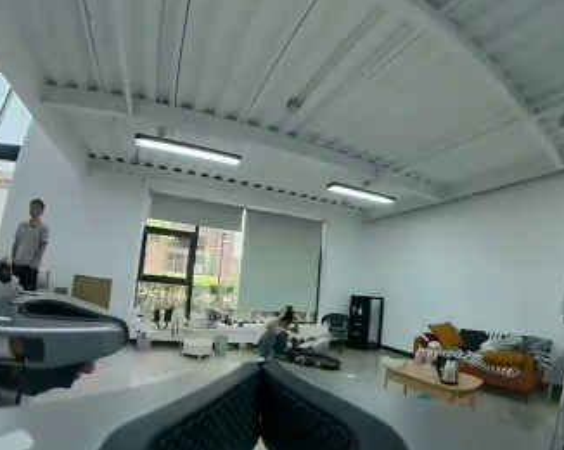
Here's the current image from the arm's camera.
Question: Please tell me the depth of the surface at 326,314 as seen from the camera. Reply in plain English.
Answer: About 5.02 m from the camera.

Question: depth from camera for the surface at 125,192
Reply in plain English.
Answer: It's 4.04 m away.

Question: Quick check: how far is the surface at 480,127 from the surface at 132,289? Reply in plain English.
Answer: Approximately 5.28 m.

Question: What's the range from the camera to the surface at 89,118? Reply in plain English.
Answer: The camera is 2.64 m from the surface at 89,118.

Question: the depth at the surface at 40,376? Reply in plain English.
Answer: It's 0.14 m away.

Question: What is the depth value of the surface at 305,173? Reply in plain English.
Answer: It's about 4.14 m away.

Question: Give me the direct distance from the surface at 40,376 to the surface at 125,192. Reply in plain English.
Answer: They're about 4.68 m apart.

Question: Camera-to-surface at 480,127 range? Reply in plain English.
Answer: Roughly 2.36 m.

